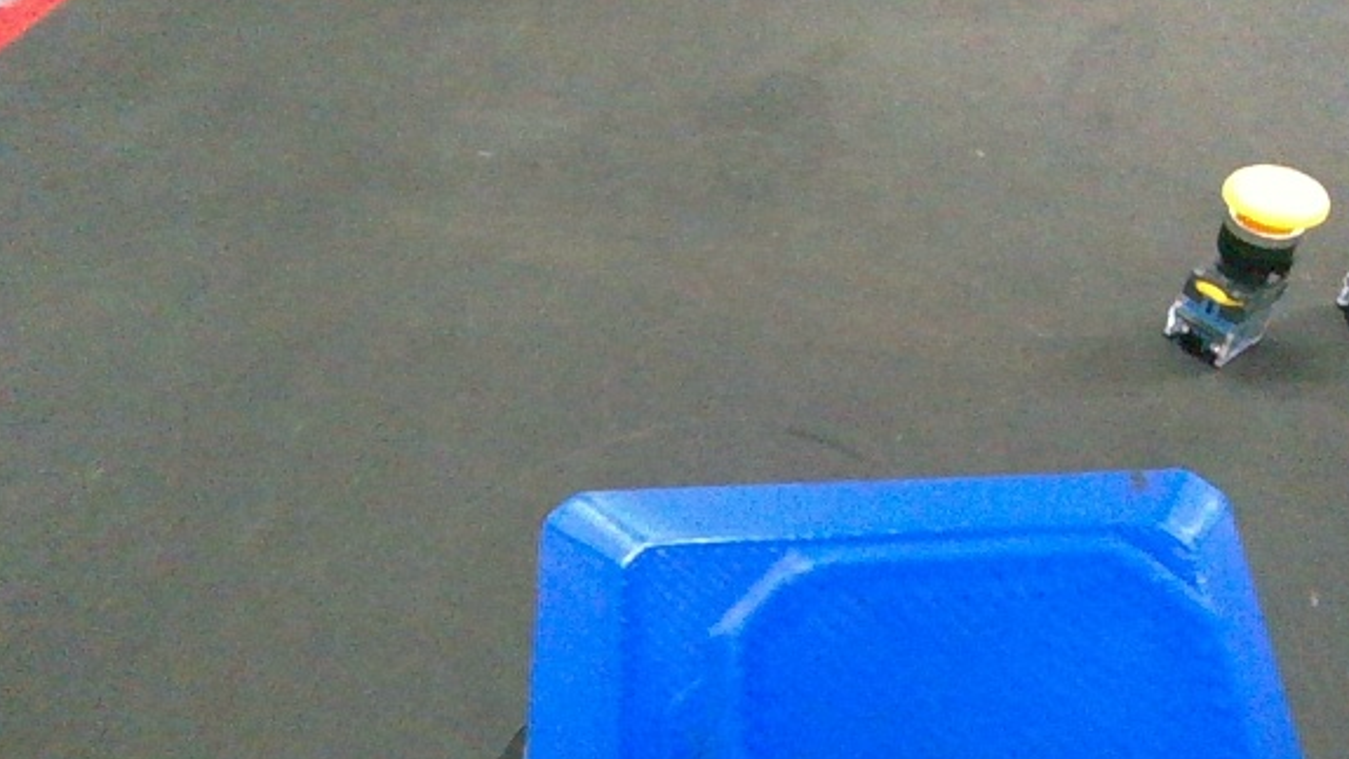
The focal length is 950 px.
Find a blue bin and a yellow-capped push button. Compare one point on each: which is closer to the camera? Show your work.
Blue bin: pixel (988, 659), depth: about 6.3 cm
Yellow-capped push button: pixel (1274, 200), depth: about 36.8 cm
Compare the depths: 6.3 < 36.8
Answer: blue bin
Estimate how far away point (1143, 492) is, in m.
0.069
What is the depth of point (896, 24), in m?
0.669
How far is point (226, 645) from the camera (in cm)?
33.0
